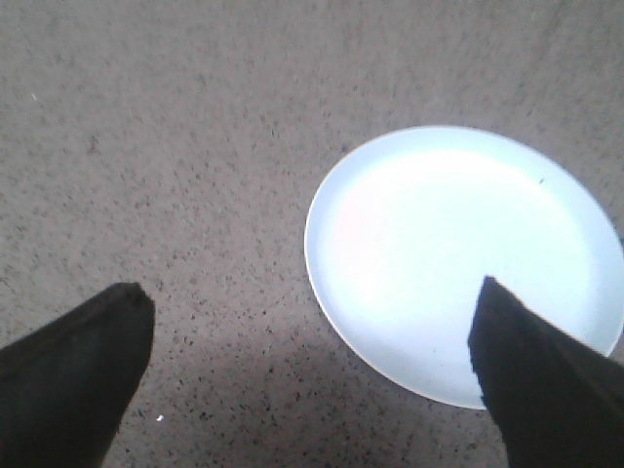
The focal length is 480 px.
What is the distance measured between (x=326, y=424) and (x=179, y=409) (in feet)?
0.248

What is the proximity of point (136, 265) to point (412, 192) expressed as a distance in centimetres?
18.2

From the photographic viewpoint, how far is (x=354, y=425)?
245 millimetres

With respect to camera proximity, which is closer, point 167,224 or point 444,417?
point 444,417

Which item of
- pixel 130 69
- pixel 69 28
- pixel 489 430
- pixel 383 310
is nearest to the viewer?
pixel 489 430

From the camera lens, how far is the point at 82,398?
3.14 inches

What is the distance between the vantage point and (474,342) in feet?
0.347

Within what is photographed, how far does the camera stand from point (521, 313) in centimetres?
8.7

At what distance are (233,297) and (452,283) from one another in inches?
5.11

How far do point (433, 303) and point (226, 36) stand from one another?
27.6cm

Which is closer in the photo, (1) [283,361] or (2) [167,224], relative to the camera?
(1) [283,361]

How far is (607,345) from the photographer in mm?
251

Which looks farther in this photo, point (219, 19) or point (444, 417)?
point (219, 19)

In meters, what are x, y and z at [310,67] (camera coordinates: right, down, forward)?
(-0.002, -0.116, 0.383)

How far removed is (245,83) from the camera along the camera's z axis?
0.373m

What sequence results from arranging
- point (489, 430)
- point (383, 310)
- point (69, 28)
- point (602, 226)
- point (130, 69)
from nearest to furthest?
point (489, 430) < point (383, 310) < point (602, 226) < point (130, 69) < point (69, 28)

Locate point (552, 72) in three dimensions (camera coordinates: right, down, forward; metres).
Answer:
(0.189, -0.110, 0.380)

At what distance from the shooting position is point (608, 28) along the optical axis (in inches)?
16.15

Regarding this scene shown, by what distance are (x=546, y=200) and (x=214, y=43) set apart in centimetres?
28.1

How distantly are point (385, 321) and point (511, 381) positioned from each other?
0.609ft

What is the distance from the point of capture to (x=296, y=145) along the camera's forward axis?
0.341m

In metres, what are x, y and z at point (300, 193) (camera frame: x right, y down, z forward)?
(-0.008, -0.013, 0.320)

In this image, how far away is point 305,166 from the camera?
0.331 metres
